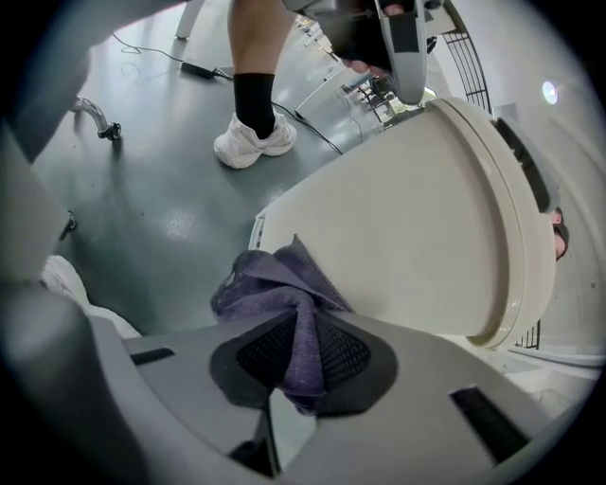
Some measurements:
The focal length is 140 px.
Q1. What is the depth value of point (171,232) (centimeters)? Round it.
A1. 22 cm

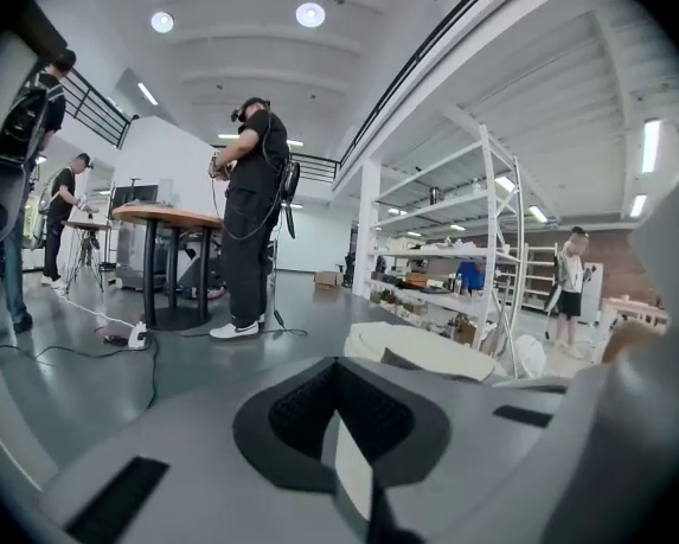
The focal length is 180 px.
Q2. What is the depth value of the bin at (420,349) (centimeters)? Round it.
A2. 29 cm

